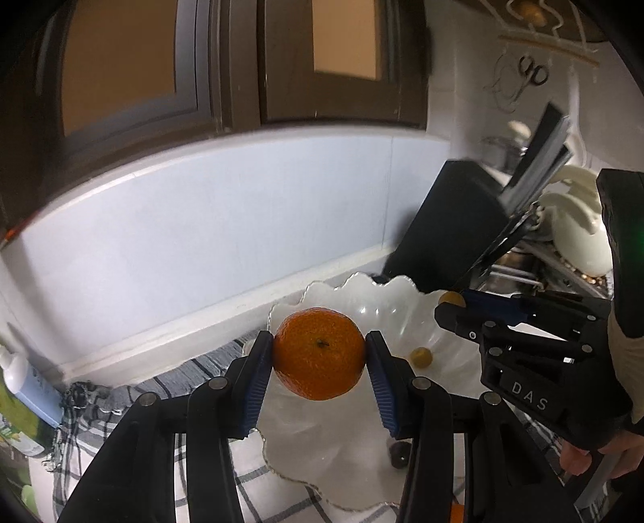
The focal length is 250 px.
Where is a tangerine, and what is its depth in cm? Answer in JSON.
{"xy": [318, 345], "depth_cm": 10.1}
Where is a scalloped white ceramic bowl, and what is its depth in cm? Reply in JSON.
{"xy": [329, 445], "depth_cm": 20.4}
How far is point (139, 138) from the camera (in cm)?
24.5
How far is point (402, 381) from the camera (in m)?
0.080
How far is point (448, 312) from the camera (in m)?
0.145
